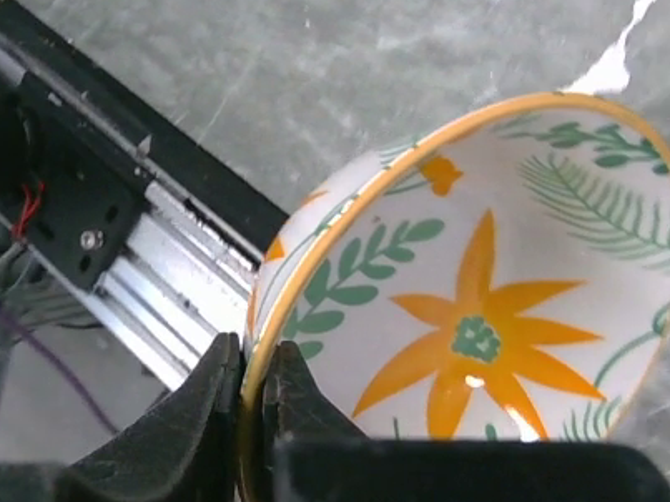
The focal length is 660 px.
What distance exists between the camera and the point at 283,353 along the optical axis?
0.130 meters

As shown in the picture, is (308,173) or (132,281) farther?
(132,281)

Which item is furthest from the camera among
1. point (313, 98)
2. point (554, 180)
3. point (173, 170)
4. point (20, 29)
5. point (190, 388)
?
point (20, 29)

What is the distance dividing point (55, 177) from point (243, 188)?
0.388ft

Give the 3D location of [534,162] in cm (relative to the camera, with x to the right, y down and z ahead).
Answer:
(4.7, -2.1, 16.1)

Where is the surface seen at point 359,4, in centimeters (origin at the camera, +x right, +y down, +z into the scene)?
(1.1, -11.6, 31.1)

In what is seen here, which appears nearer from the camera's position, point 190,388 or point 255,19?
point 190,388

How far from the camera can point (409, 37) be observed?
0.997 feet

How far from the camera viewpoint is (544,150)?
0.515ft

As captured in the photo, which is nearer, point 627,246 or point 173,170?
point 627,246

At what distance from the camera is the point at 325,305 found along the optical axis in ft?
0.523

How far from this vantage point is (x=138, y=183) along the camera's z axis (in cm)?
35.9

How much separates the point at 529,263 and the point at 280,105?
18.4 centimetres

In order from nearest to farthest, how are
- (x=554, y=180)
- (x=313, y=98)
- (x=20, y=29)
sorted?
(x=554, y=180), (x=313, y=98), (x=20, y=29)

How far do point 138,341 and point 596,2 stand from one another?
281 millimetres

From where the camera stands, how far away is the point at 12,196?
373mm

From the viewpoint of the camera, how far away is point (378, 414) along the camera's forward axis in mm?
174

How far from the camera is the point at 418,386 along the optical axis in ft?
0.593

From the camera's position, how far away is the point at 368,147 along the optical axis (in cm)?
31.4

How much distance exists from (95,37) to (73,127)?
0.053m

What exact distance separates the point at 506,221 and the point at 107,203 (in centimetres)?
25.2

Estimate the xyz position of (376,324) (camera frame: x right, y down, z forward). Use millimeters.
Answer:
(11, 19, 172)

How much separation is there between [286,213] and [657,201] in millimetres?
197
